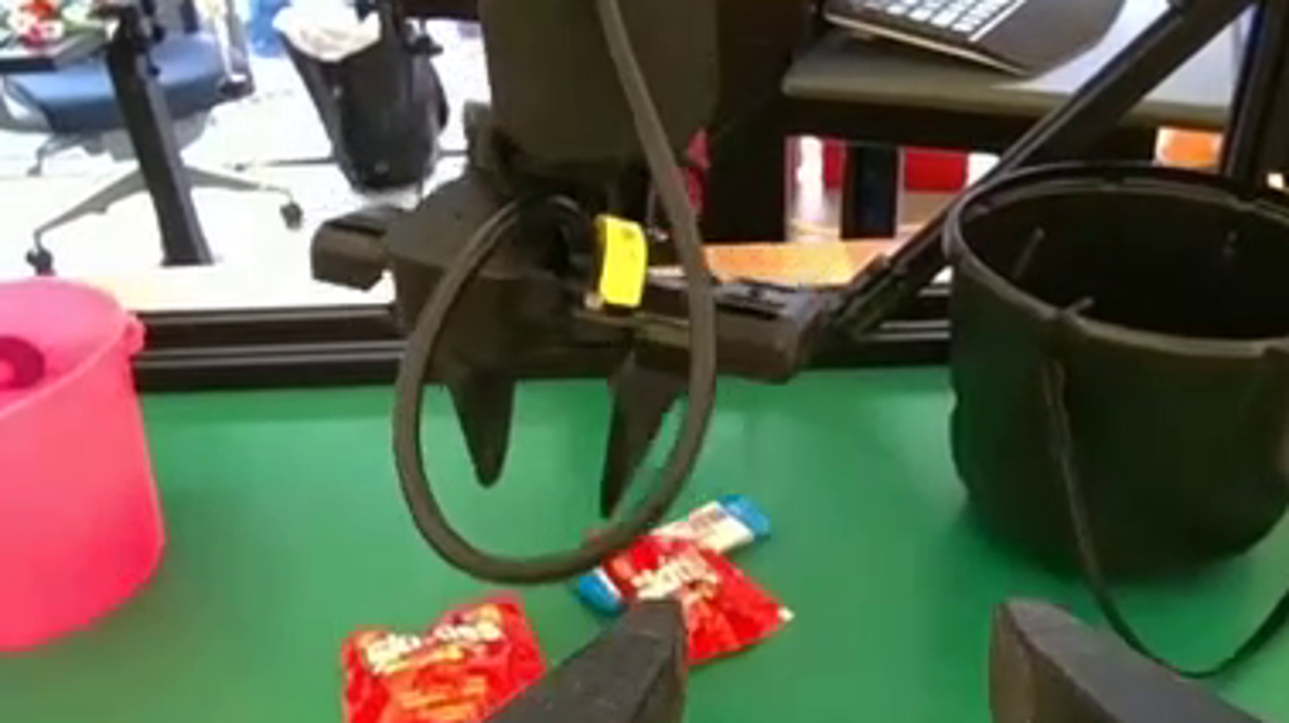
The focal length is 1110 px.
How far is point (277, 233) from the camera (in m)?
2.80
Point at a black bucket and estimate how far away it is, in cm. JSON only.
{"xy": [1178, 298], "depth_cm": 53.6}
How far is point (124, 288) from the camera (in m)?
0.76
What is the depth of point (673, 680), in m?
0.10
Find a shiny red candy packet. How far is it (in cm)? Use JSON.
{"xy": [427, 680], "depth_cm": 43.0}
